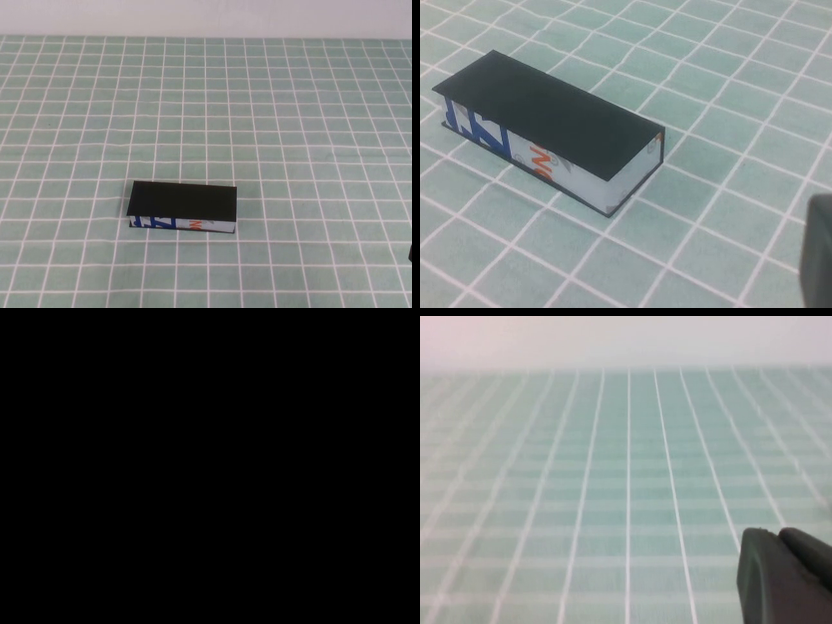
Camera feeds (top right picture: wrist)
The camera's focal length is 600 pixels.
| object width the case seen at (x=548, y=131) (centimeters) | 8 |
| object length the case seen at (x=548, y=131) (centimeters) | 18 |
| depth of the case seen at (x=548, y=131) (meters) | 0.43 |
